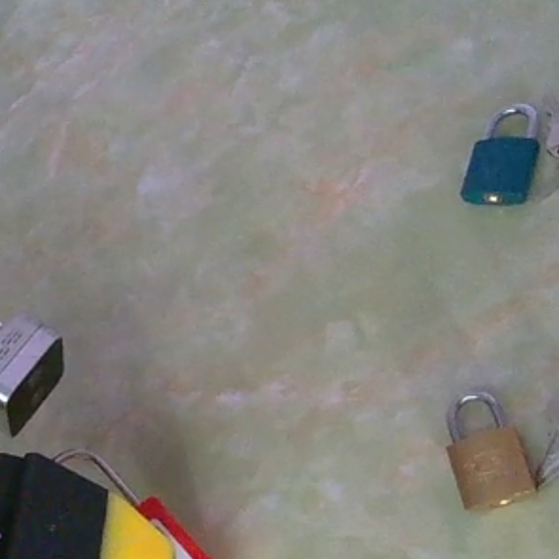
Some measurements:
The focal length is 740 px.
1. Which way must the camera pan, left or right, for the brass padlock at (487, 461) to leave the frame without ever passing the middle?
left
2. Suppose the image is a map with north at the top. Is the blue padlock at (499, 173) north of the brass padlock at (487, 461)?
yes
